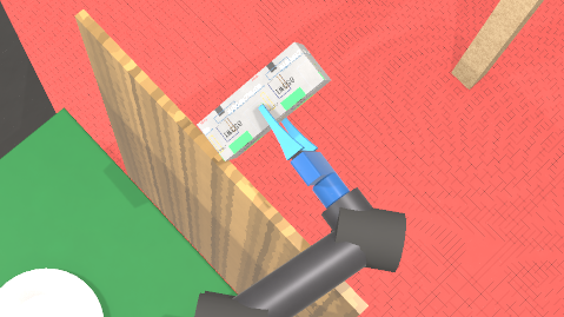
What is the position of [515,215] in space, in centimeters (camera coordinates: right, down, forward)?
(67.0, 16.3, 246.8)

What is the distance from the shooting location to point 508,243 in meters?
2.441

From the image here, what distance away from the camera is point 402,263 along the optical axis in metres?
2.398

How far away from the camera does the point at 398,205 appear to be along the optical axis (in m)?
2.449

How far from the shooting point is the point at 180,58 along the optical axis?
253.2 cm

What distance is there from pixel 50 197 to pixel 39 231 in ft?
0.231

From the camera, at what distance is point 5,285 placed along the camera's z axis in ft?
5.165

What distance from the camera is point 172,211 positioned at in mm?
2218

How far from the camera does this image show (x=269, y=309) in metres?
1.225

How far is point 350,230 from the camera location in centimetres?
128.3

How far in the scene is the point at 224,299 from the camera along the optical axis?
1.228m

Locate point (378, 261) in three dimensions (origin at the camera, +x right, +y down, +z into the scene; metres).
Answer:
(0.147, 0.156, 1.294)

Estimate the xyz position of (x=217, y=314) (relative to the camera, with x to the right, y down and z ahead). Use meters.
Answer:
(-0.092, 0.221, 1.201)
